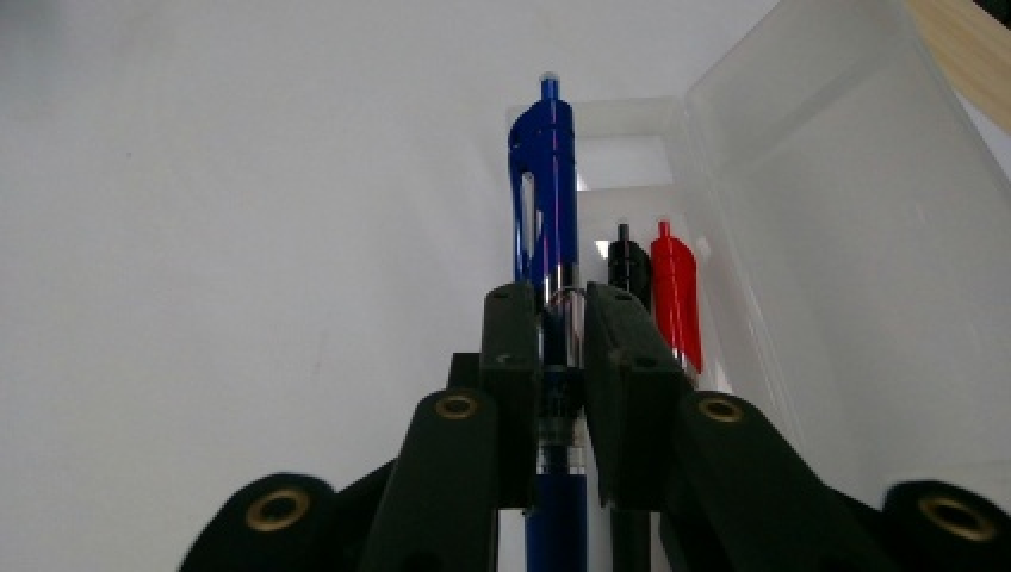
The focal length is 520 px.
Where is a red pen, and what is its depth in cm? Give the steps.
Pixel: (675, 291)
Edges: (654, 302), (694, 299)
Apparent size = √((694 - 654)² + (302 - 299)²) = 40 px
Real size ≈ 1.4 cm
Depth = focal length · real size / apparent size = 520 · 1.4 / 40 = 18.2 cm
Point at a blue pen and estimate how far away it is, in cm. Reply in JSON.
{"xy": [549, 168], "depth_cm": 11.9}
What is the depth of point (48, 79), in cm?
23.3
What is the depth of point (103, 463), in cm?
16.7
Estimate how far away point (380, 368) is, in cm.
18.2
